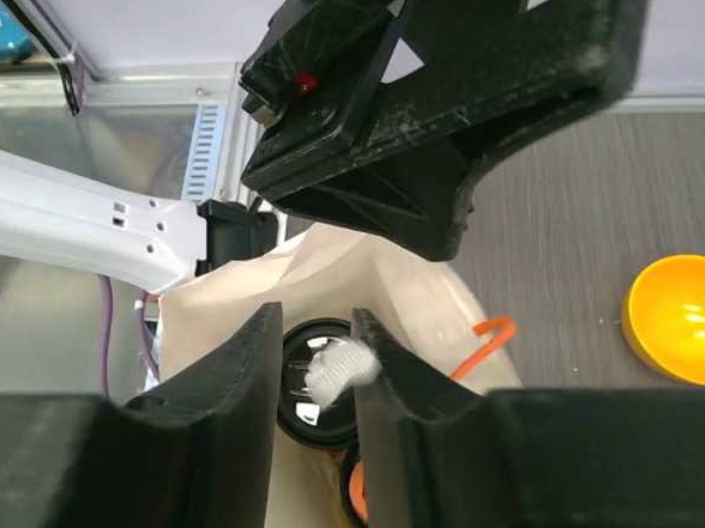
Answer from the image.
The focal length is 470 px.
**Question:** side-to-side offset of the yellow bowl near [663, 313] from fingertips
(Unit: cm) No need to be exact.
**Answer:** Close to 31 cm to the right.

